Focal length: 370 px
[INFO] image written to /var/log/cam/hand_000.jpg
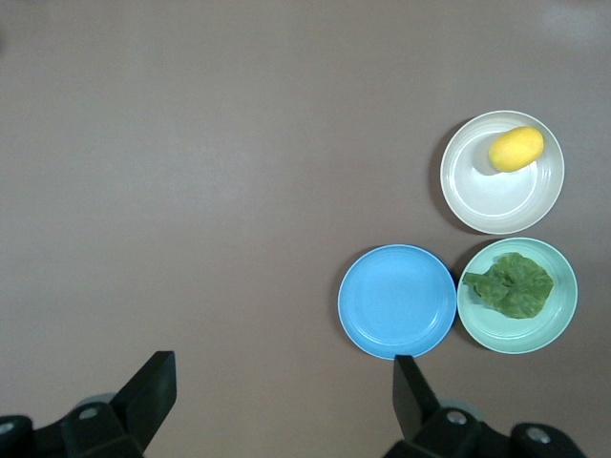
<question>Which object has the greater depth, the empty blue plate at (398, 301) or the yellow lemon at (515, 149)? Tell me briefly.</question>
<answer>The empty blue plate is the more distant one.</answer>
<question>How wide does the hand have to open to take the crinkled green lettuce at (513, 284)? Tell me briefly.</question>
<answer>It's about 113 mm across.</answer>
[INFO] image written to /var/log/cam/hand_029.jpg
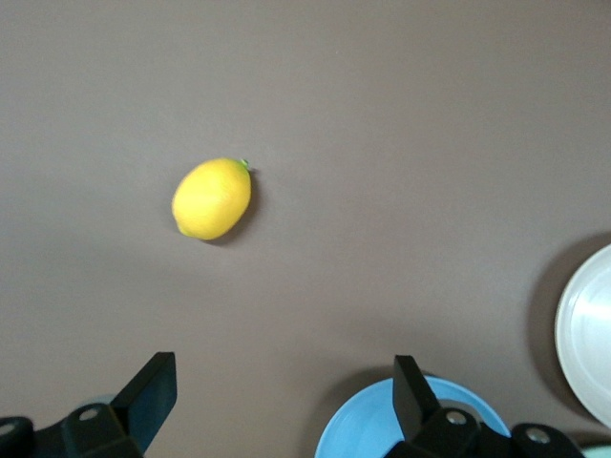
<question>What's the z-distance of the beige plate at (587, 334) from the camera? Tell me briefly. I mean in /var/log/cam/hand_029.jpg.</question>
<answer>363 mm from the camera.</answer>
